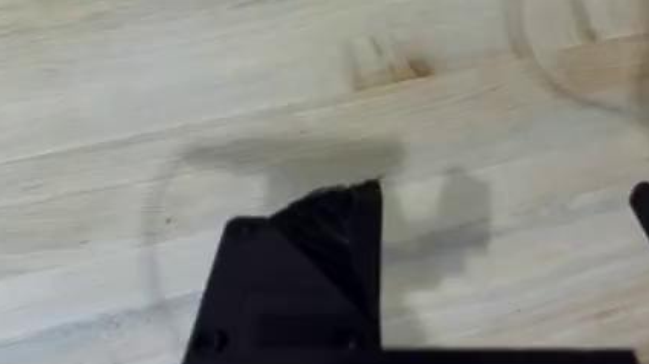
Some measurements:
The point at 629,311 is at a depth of 501 millimetres.
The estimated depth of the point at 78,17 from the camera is 479 millimetres.
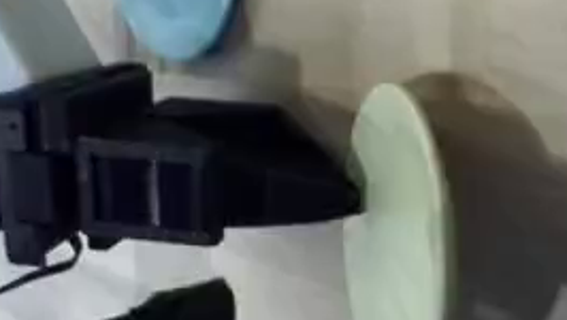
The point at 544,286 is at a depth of 261 millimetres.
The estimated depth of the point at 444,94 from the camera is 283 millimetres.
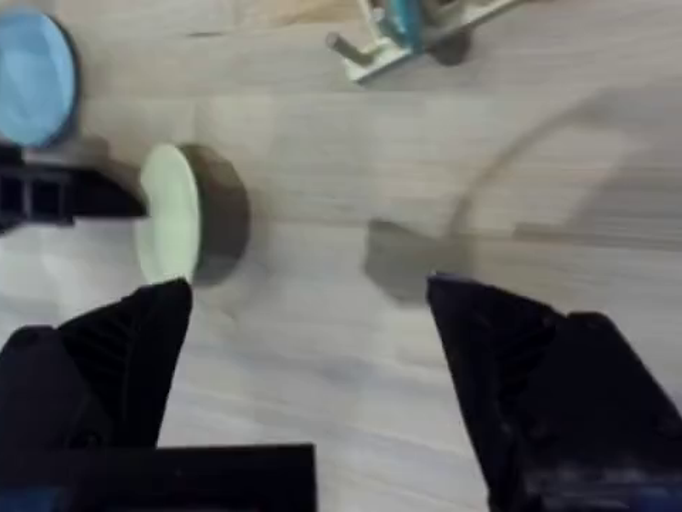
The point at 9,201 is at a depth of 343 millimetres.
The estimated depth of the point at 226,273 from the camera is 400 millimetres.
